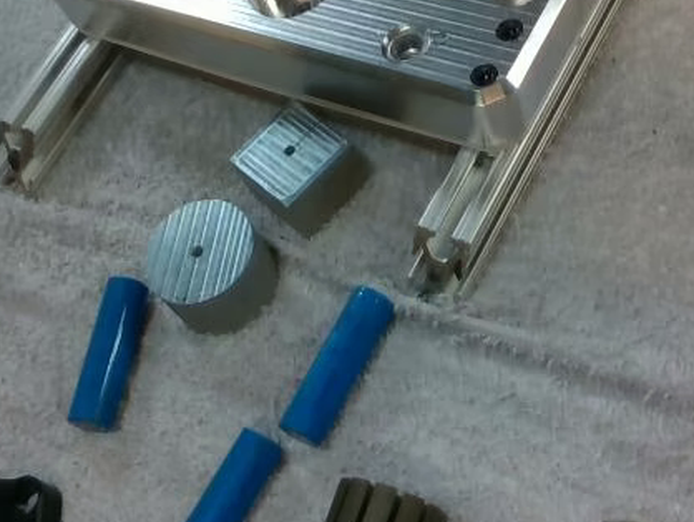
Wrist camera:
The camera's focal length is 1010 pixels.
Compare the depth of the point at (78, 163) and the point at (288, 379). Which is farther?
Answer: the point at (78, 163)
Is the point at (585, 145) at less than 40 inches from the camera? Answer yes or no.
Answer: yes
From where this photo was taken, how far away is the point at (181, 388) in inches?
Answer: around 16.5 inches
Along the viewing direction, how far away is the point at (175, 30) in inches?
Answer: around 17.9 inches
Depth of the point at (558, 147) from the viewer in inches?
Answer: around 16.7 inches
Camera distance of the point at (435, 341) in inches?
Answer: around 15.6 inches
